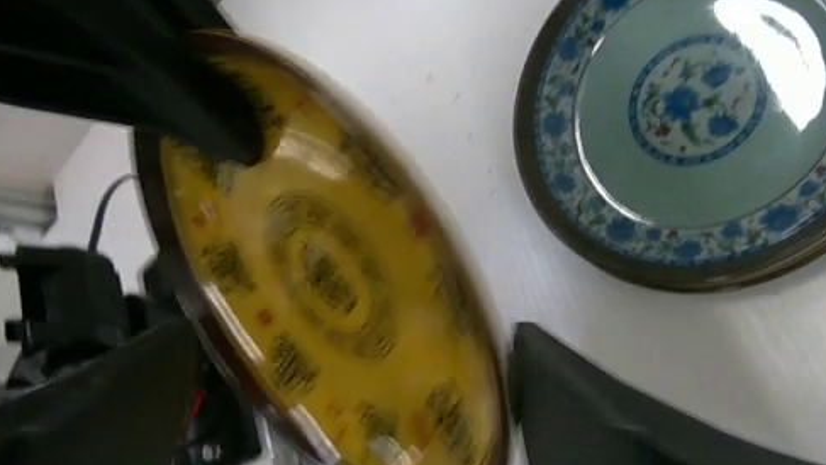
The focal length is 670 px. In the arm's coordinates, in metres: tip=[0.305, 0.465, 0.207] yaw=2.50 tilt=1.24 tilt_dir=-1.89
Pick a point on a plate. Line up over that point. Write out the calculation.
Plate: pixel (709, 119)
Where the gripper would land: (444, 346)
Error right in the image ≈ 0.038 m
Error up in the image ≈ 0.097 m
Image right, in the arm's axes = (cos(yaw), sin(yaw)) = (cos(2.50), sin(2.50)) = (-0.801, 0.598)
Image up, in the arm's axes = (-sin(yaw), cos(yaw)) = (-0.598, -0.801)
Move = error right × image right + error up × image up = 0.038 × (-0.801, 0.598) + 0.097 × (-0.598, -0.801) = (-0.088, -0.055) m
Target = tip + move = (0.305, 0.465) + (-0.088, -0.055) = (0.217, 0.410) m
Length of the move = √((-0.088)² + (-0.055)²) = 0.104 m
Already lined up (within 0.02 m)? 0.104 ≥ 0.02, so no
